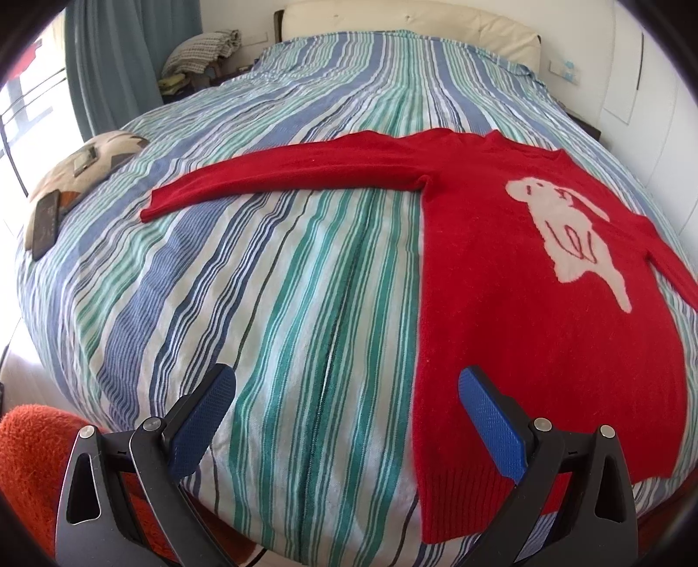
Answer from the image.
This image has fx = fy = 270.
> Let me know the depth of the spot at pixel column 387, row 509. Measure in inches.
4.3 inches.
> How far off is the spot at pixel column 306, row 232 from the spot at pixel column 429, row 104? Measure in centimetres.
49.4 centimetres.
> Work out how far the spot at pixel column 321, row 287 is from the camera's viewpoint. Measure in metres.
0.180 metres.
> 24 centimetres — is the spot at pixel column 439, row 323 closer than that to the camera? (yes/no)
Yes.
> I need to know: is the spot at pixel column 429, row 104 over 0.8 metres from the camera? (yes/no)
No.
